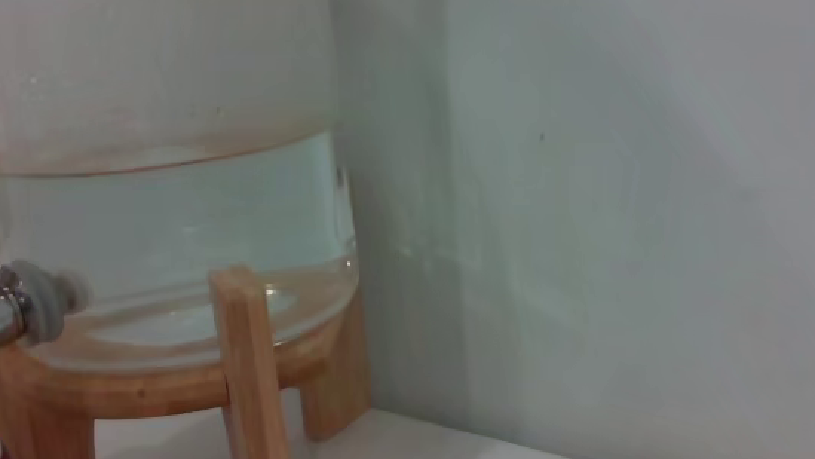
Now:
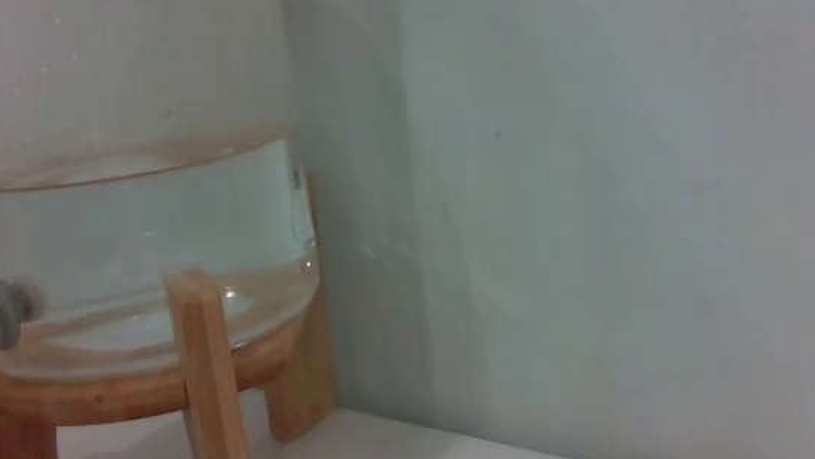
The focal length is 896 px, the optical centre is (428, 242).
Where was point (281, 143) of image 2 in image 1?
[325, 136]
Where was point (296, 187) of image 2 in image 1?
[338, 185]
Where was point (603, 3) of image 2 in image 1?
[654, 4]
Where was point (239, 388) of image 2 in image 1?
[280, 386]
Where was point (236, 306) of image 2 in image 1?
[277, 304]
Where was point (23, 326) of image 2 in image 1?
[66, 318]
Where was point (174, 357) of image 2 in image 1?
[216, 353]
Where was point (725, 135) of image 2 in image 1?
[777, 141]
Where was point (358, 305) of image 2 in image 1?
[395, 305]
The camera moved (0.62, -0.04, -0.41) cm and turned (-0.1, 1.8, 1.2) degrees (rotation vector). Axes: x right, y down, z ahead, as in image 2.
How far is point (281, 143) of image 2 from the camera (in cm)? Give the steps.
Same point in image 1: (325, 136)
Lens distortion: small
Corrected for the turn = (325, 136) rotated by (0.1, -1.8, -1.2) degrees = (294, 136)
Disparity in x = 294 - 281 = 13 px
Pixels from centre = 294 - 428 = -134 px
Depth = (focal length * move right - pixels from centre * move ahead) / disparity = (896 * 0.62 - (-134) * (-0.41)) / 13 = (555.52 - 54.94) / 13 = 500.58 / 13 = 38.5 cm
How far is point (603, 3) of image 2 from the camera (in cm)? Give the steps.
Same point in image 1: (654, 4)
Lens distortion: small
Corrected for the turn = (654, 4) rotated by (0.1, -1.8, -1.2) degrees = (619, 0)
Disparity in x = 619 - 603 = 16 px
Pixels from centre = 619 - 428 = 191 px
Depth = (focal length * move right - pixels from centre * move ahead) / disparity = (896 * 0.62 - 191 * (-0.41)) / 16 = (555.52 - (-78.31)) / 16 = 633.83 / 16 = 39.6 cm
